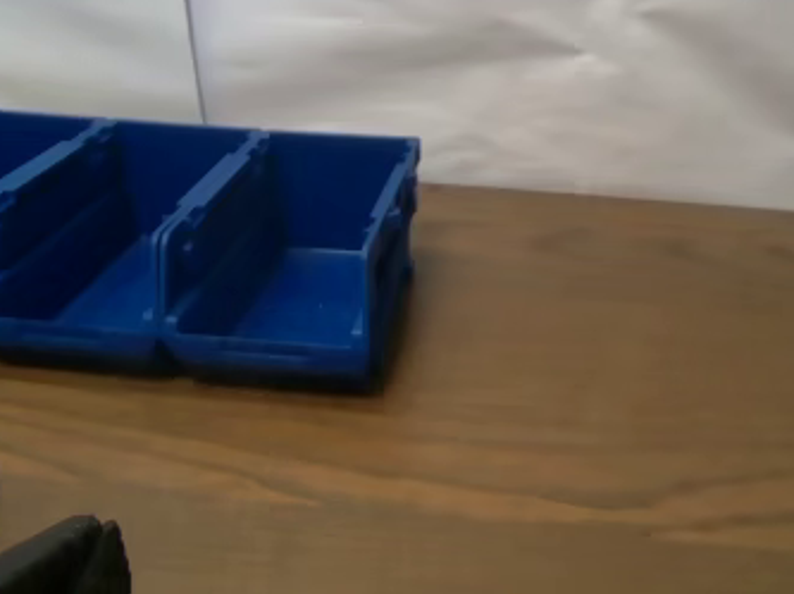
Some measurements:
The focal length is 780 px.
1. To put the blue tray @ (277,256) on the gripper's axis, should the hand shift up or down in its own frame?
down
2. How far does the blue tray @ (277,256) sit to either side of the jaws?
left: 141 mm
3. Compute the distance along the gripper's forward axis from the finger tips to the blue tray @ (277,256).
approximately 360 mm
